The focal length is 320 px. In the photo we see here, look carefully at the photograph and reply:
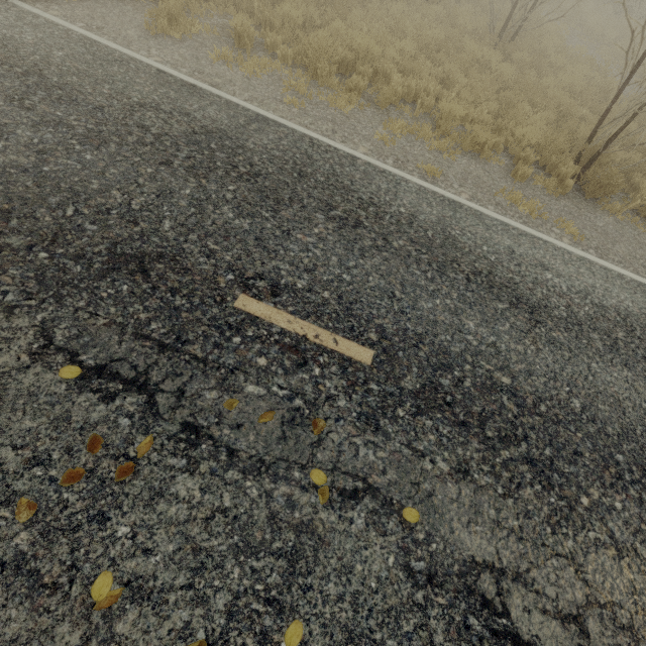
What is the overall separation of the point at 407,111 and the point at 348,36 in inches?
99.9

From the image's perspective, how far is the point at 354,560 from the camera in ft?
7.92

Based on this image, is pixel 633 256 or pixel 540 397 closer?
pixel 540 397

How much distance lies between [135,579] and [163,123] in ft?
17.0

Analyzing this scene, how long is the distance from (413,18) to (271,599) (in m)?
13.5

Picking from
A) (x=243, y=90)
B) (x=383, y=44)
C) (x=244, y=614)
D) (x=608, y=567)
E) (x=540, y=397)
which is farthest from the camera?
(x=383, y=44)

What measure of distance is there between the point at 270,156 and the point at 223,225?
164cm

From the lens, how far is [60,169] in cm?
363

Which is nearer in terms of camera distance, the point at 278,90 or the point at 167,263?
the point at 167,263

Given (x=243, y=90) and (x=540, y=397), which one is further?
(x=243, y=90)

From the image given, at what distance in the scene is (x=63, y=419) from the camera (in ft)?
8.00

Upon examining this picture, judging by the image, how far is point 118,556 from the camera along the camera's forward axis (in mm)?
2141

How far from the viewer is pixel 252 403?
9.22 feet

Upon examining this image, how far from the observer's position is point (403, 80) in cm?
706

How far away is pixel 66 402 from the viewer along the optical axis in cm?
250

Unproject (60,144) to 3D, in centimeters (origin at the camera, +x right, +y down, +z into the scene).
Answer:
(-311, -210, 382)

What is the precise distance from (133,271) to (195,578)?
8.69 feet

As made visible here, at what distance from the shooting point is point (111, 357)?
8.96 ft

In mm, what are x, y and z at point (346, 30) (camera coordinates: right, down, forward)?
(595, -7329, 8102)

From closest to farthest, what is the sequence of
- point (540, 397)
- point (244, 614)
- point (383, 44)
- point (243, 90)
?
point (244, 614) < point (540, 397) < point (243, 90) < point (383, 44)

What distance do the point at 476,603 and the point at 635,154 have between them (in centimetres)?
1032

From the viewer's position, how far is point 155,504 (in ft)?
7.60

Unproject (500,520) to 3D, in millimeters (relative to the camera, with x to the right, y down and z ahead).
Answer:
(1531, 1705, 2791)
